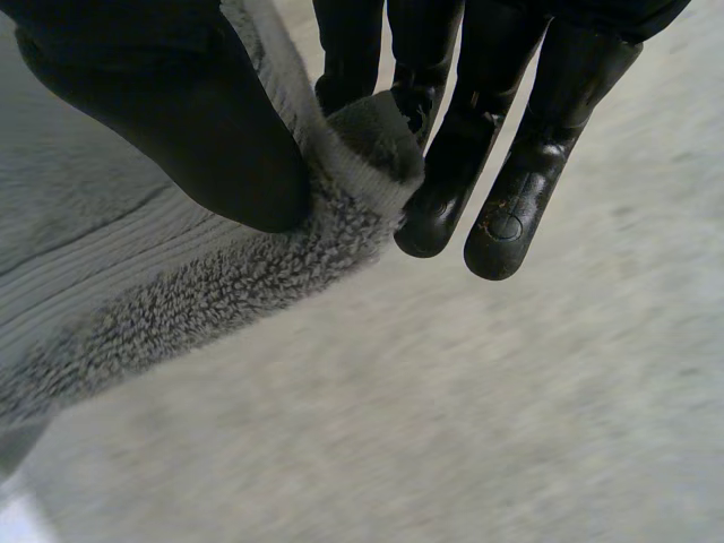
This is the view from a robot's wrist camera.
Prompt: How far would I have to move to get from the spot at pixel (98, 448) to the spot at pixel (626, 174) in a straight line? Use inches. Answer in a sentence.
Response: As the crow flies, the spot at pixel (98, 448) to the spot at pixel (626, 174) is 26.6 in.

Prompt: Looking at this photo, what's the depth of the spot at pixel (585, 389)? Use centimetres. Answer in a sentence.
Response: The range from the camera to the spot at pixel (585, 389) is 51.8 cm.

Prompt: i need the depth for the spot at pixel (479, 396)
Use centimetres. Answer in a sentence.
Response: Measured from the camera, the spot at pixel (479, 396) is 52.3 cm away.

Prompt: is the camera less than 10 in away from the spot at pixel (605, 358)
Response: No.

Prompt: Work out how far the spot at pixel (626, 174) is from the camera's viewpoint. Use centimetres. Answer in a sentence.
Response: Looking through the camera, the spot at pixel (626, 174) is about 47.9 cm away.

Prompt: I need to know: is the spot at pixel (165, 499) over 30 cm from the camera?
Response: Yes.

